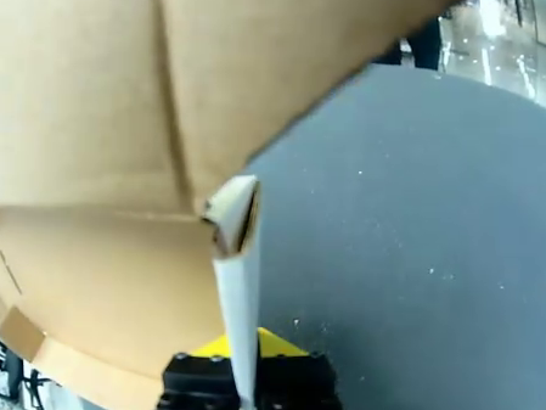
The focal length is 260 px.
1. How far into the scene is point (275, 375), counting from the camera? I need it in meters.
0.067 meters.
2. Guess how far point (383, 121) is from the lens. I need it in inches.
It's roughly 11.0 inches from the lens.
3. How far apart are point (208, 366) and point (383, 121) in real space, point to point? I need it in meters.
I'd say 0.305 meters.
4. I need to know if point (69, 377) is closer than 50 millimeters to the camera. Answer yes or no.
no
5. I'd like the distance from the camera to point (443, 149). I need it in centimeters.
Roughly 21.8 centimeters.
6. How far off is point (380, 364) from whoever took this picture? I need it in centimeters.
Looks like 12.9 centimeters.
